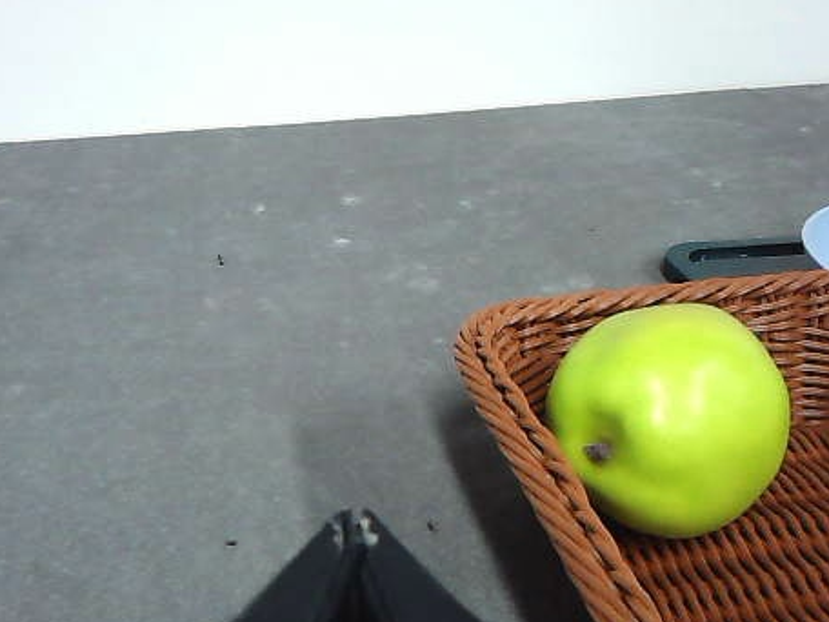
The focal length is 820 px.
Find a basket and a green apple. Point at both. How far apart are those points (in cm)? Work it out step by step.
Basket: at (540, 455), depth: about 23.3 cm
Green apple: at (671, 419), depth: about 23.9 cm
Difference in the image plane: about 4.0 cm
Depth difference = 23.9 - 23.3 = 0.6 cm
Straight-line distance = sqrt(difference in the image plane^2 + depth difference^2) = sqrt(4.0^2 + 0.6^2) = 4.0 cm
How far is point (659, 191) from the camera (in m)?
0.569
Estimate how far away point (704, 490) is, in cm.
24.2
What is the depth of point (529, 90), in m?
0.746
